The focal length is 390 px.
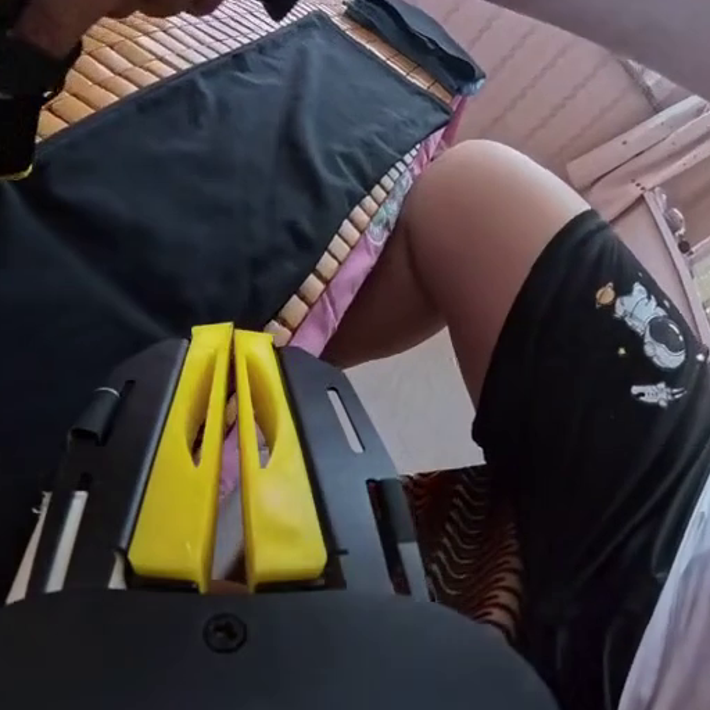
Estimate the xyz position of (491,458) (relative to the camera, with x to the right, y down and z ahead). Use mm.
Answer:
(145, 105, 398)

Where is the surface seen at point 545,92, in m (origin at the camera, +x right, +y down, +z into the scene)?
(0.919, -1.089, 1.421)

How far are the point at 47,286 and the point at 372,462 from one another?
20.2cm

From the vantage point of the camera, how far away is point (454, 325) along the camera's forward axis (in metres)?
0.432

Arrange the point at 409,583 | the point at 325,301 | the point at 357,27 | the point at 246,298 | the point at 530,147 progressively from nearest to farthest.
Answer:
the point at 409,583 < the point at 246,298 < the point at 325,301 < the point at 357,27 < the point at 530,147

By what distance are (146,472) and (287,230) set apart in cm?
24.9

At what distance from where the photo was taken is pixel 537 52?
51.54 inches

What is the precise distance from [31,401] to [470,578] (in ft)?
1.309

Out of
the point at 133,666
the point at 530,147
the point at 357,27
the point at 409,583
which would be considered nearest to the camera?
the point at 133,666

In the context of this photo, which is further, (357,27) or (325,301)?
(357,27)

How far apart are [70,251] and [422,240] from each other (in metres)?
0.370

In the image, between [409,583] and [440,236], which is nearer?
[409,583]

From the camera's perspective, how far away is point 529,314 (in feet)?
1.127

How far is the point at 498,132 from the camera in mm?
1628

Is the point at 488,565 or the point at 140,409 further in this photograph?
the point at 488,565

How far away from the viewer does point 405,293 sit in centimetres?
49.1

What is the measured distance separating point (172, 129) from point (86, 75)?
0.117 m

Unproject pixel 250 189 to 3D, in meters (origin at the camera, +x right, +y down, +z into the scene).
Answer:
(-0.077, -0.131, 0.281)

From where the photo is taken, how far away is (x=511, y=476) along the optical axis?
14.37 inches

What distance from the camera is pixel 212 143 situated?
278mm

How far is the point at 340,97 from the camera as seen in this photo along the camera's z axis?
42.6 cm

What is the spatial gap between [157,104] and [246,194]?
0.124m

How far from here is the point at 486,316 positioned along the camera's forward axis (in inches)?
15.10
